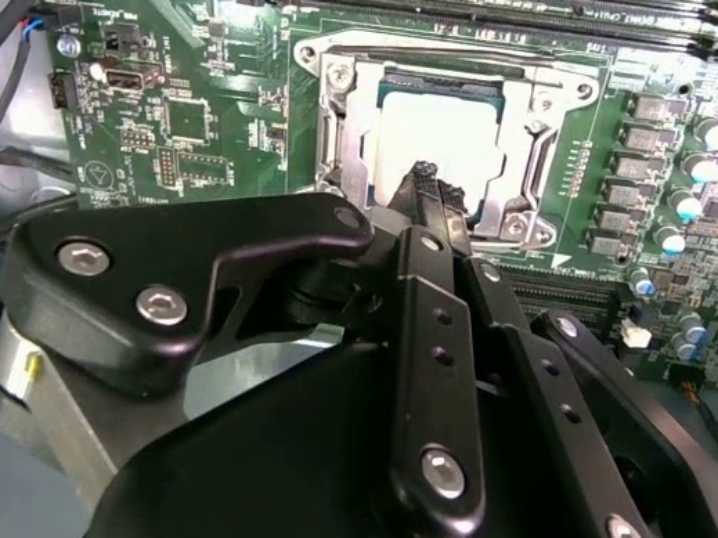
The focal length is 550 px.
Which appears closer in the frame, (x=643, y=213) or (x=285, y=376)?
(x=285, y=376)

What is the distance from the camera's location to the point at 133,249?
0.080m

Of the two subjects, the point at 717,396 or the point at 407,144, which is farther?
the point at 717,396

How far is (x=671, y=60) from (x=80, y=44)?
20.3cm

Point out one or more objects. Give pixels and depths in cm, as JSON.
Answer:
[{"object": "cpu", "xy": [428, 134], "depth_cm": 18.6}]

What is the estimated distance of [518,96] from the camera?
0.578 ft

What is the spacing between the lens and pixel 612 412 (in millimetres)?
100

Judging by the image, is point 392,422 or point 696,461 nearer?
point 392,422

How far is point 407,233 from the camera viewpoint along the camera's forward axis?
11.8cm

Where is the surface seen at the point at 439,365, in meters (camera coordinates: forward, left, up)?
(0.080, -0.012, -0.014)

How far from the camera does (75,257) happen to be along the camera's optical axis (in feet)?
0.242

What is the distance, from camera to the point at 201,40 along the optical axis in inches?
7.45

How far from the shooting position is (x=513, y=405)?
0.286 ft

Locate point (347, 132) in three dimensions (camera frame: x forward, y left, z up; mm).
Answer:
(191, 4, 48)

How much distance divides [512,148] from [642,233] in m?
0.062

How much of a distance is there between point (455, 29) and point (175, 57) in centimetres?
9.9

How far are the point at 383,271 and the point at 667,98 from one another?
12.3 centimetres

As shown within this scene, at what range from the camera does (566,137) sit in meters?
0.187
